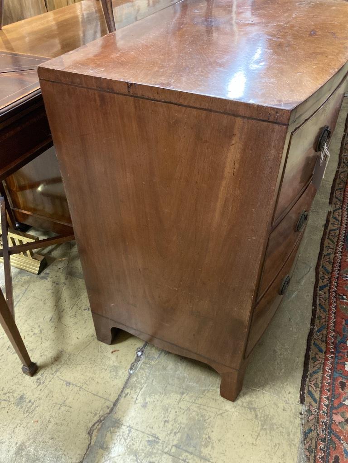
The chest side panel has a width of 0.5 metres.
Physically, the paper tag is about 0.1 metres in length.
Relative to the camera, the chest side panel sits at a depth of 1.2 metres.
Relative to the camera, the paper tag sits at a depth of 1.4 metres.
Straight-line distance, the chest side panel at pixel column 167, row 213 to the paper tag at pixel column 321, row 167: 0.4 metres.
